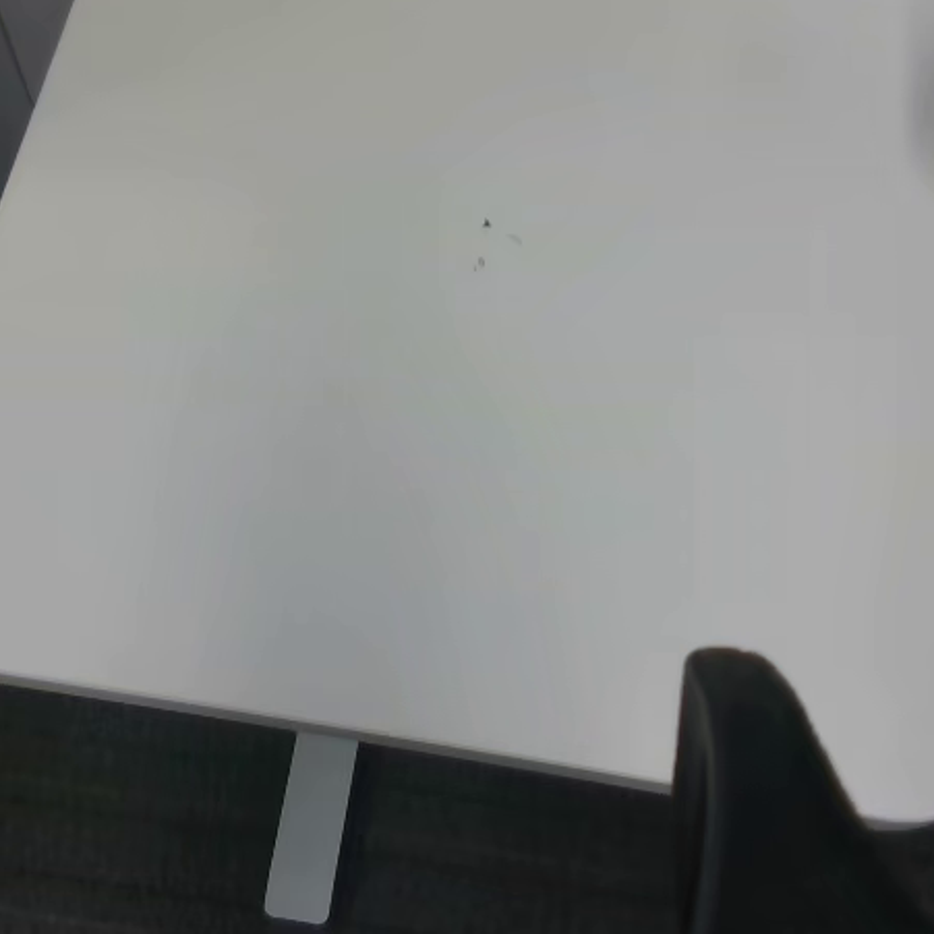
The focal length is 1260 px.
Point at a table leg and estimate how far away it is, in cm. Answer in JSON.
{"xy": [303, 862], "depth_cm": 133.7}
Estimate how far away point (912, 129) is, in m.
0.594
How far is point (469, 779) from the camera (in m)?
1.402
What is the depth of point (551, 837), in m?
1.374
